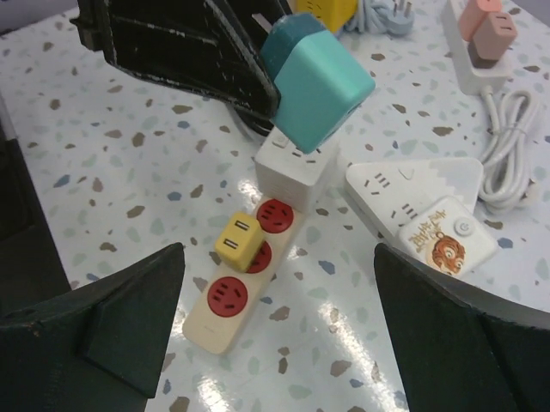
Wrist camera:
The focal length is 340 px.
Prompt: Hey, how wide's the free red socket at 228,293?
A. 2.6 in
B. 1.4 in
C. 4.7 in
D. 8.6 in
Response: B

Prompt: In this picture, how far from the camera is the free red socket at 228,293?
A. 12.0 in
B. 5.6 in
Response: A

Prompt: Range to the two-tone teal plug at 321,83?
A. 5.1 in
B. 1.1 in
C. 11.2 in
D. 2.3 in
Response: A

